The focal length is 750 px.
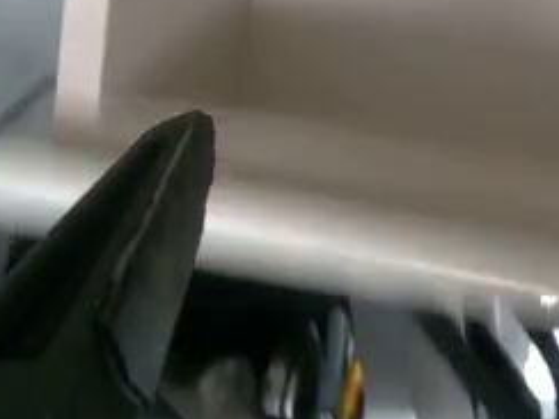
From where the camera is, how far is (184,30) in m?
0.35

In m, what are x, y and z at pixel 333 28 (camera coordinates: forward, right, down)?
(0.401, 0.029, -0.098)

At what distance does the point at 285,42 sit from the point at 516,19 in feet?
0.41

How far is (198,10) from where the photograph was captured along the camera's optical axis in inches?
14.11

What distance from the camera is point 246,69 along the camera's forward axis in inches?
16.48

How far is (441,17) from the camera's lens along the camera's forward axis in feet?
1.25

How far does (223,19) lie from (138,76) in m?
0.08

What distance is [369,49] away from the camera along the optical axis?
1.301 feet

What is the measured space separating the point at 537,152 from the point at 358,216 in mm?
157

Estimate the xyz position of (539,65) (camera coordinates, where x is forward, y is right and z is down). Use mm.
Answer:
(369, 134, -75)

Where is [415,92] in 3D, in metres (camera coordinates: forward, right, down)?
(0.391, 0.072, -0.062)

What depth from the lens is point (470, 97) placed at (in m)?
0.38

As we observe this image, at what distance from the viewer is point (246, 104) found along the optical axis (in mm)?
418

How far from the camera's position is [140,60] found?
1.046 feet

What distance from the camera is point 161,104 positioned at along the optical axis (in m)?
0.34
